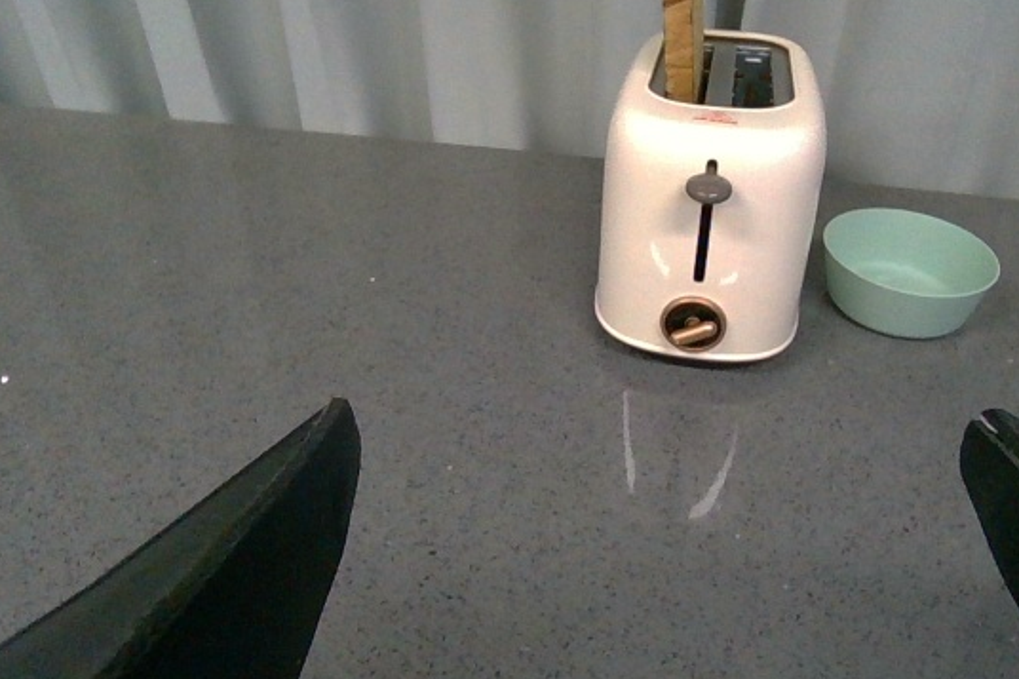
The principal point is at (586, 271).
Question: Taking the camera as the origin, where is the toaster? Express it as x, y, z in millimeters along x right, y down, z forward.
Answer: (64, -47, 388)

